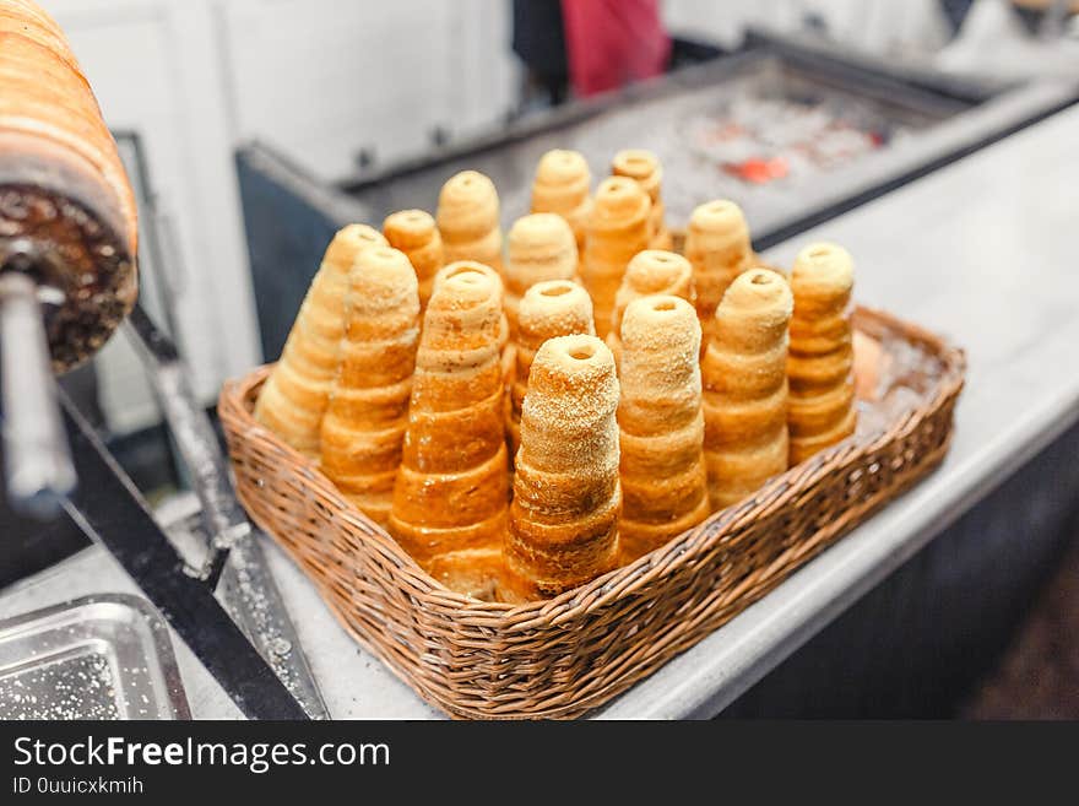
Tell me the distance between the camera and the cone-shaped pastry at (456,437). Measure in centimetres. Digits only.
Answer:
88.3
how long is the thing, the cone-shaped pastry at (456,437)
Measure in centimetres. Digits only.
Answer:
20.7
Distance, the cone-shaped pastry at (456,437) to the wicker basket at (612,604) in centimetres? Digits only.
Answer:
14.4
